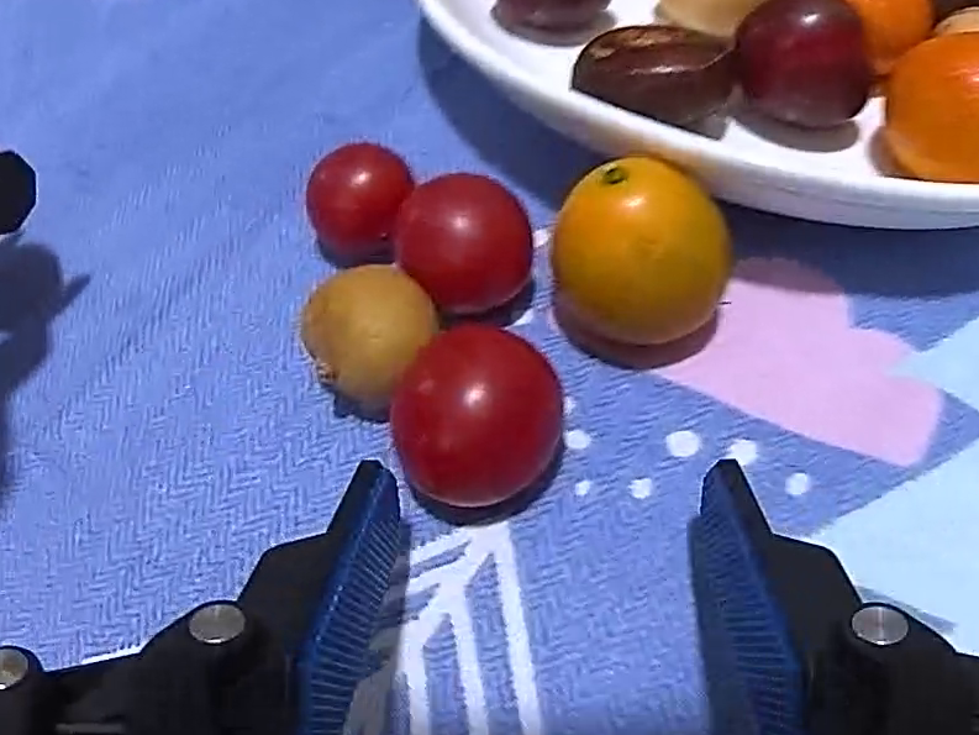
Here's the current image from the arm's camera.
Leave the rightmost of the two items and take the other. Which one gets taken, the loose red tomato at (475, 415) or the orange at (642, 248)?
=> the loose red tomato
Suppose a toss meant for the orange at (642, 248) hit the loose red tomato at (475, 415) instead. Did it go wide to the right or left of the target, as seen by the camera?
=> left
To tow the white oval plate at (796, 187) closer to the centre of the photo, which side of it should the rope be tied to, left or right?
=> left
